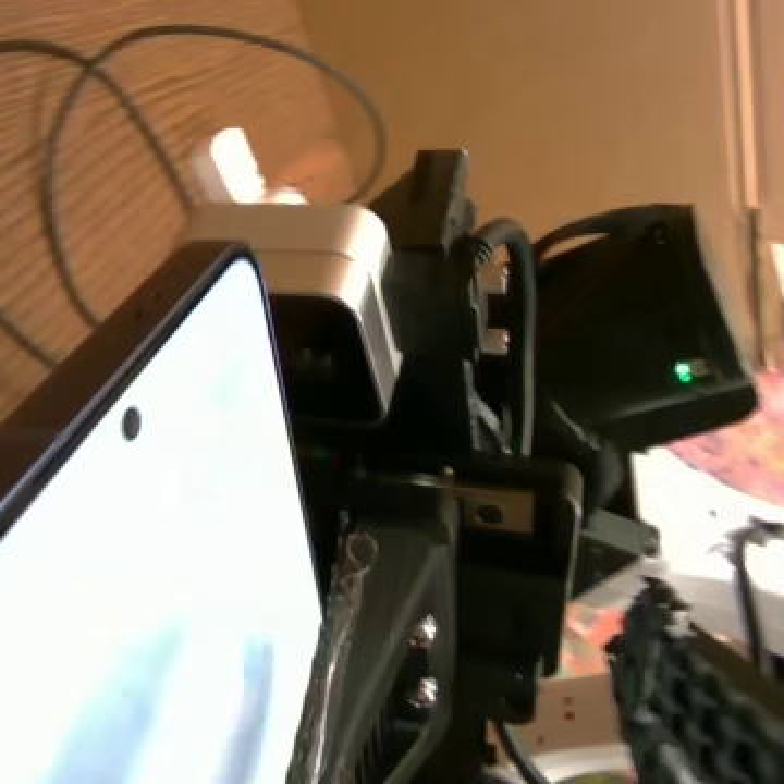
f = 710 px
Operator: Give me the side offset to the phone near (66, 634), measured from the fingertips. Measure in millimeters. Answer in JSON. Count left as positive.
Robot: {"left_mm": 22}
